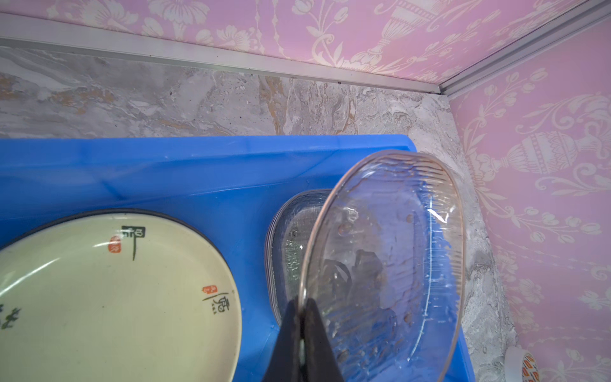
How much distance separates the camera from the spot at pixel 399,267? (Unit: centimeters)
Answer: 13.7
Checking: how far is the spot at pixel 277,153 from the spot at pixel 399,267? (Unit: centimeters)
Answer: 10.5
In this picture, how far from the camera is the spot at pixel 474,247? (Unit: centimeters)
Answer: 44.8
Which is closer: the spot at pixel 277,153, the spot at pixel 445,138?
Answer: spot at pixel 277,153
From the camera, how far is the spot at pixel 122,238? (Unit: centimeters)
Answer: 14.5
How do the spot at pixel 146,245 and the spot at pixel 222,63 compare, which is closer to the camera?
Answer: spot at pixel 146,245
